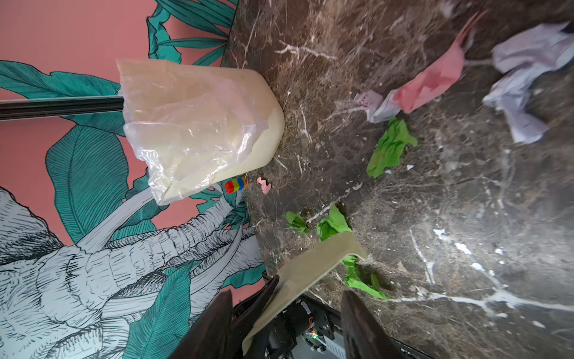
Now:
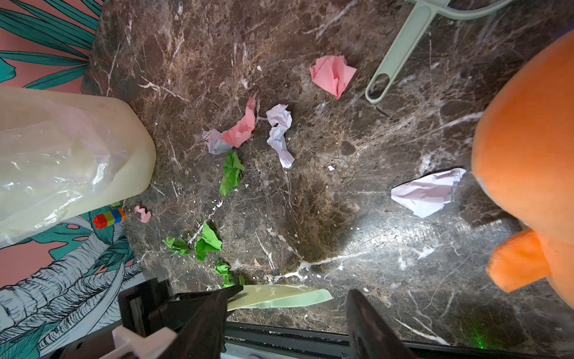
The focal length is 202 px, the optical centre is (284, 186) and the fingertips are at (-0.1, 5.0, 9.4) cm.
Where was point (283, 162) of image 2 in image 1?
[521, 133]
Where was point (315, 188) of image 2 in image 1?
out of view
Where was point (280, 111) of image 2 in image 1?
[540, 38]
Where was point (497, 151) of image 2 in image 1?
out of view
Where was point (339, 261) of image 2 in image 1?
out of view
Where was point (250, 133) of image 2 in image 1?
[445, 89]
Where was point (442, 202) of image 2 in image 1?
out of view
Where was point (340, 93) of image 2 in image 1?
out of view
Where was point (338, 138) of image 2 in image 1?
out of view
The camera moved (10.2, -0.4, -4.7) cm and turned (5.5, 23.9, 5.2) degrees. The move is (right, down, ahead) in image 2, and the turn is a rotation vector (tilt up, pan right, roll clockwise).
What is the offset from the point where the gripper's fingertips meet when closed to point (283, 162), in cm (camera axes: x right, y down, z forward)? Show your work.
Match in image 1: (521, 133)
Lens distortion: small
Corrected for the turn = (521, 133) rotated by (-5.5, -23.9, -5.2) degrees = (376, 153)
Disparity in x = 376 - 283 = 93 px
Pixels from centre = 376 - 284 = 92 px
Depth = (focal length · move right - pixels from centre · move ahead) / disparity = (202 · 10.2 - 92 · (-4.7)) / 93 = (2060.4 - (-432.4)) / 93 = 2492.8 / 93 = 26.8 cm
Right of the camera ≈ -0.1 cm
Down from the camera ≈ -2.9 cm
Offset = (right, down, depth) - fingertips = (-0.1, -2.9, 26.8) - (-0.1, 5.0, 9.4) = (0.0, -7.9, 17.4) cm
Between the fingers? no
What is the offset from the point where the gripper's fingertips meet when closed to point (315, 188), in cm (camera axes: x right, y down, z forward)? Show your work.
Match in image 1: out of view, so can't triangulate
Depth ≈ 27.1 cm
Right of the camera = (x - centre x) · depth / focal length = (315 - 284) · 27.1 / 202 = 4.2 cm
Down from the camera = (y - centre y) · depth / focal length = (188 - 186) · 27.1 / 202 = 0.3 cm
Offset = (right, down, depth) - fingertips = (4.2, 0.3, 27.1) - (-0.1, 5.0, 9.4) = (4.3, -4.7, 17.7) cm
Between the fingers? no
